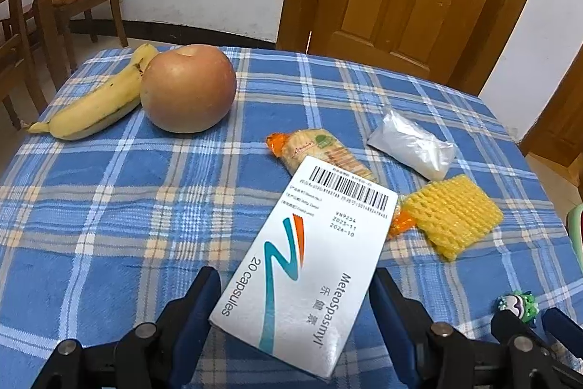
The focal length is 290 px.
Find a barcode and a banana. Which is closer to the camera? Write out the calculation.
Barcode: at (334, 181), depth ≈ 12.9 cm
Banana: at (117, 95), depth ≈ 18.4 cm
Depths: 12.9 < 18.4
Closer to the camera: barcode
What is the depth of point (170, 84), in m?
0.16
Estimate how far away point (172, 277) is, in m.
0.14
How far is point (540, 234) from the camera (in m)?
0.21
